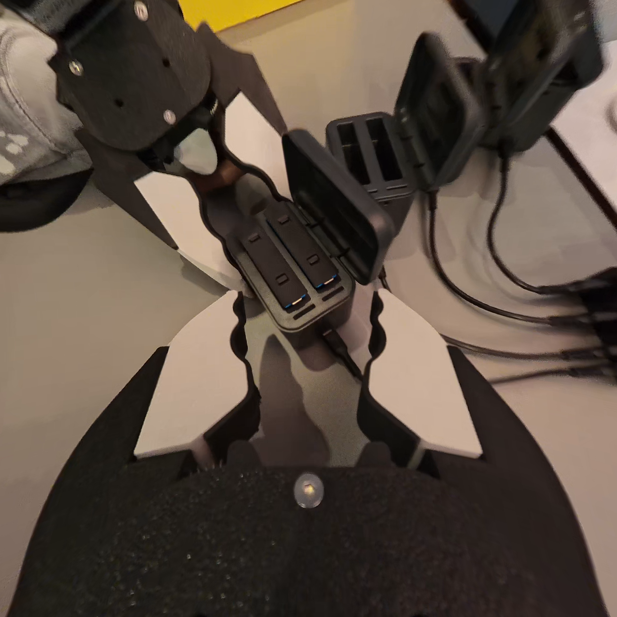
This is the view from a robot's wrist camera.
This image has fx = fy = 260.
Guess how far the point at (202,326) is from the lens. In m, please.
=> Estimated at 0.099 m.
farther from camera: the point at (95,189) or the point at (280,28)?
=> I'd go with the point at (280,28).
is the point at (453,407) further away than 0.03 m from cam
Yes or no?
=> Yes
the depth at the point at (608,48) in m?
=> That's 0.248 m.
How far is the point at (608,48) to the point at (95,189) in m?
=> Roughly 0.505 m.
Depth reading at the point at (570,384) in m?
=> Roughly 0.156 m from the viewpoint.
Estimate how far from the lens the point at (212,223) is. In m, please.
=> Around 0.217 m.
